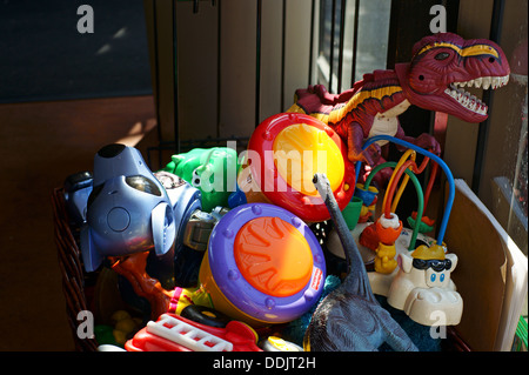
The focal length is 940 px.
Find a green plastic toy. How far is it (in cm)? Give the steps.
Location: (208, 173)
Edges: (173, 155), (235, 188)
Apparent size = sqrt((235 - 173)^2 + (188 - 155)^2) = 70 px
Actual size ≈ 9.7 cm
Depth = focal length * actual size / apparent size = 940 * 9.7 / 70 = 130.3 cm
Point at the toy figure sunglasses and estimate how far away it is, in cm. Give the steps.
Location: (433, 263)
Edges: (413, 263), (450, 265)
Apparent size = sqrt((450 - 413)^2 + (265 - 263)^2) = 37 px
Actual size ≈ 4.4 cm
Depth = focal length * actual size / apparent size = 940 * 4.4 / 37 = 111.8 cm
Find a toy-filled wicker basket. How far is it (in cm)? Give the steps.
Location: (84, 283)
Edges: (59, 262), (468, 347)
Apparent size = sqrt((468 - 59)^2 + (347 - 262)^2) = 418 px
Actual size ≈ 52.3 cm
Depth = focal length * actual size / apparent size = 940 * 52.3 / 418 = 117.6 cm
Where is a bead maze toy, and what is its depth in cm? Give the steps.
Location: (409, 276)
Edges: (400, 140), (423, 323)
Apparent size = sqrt((423 - 400)^2 + (323 - 140)^2) = 184 px
Actual size ≈ 21.7 cm
Depth = focal length * actual size / apparent size = 940 * 21.7 / 184 = 110.9 cm
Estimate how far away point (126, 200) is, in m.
1.114
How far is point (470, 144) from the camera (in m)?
1.276
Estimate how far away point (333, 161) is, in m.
1.221
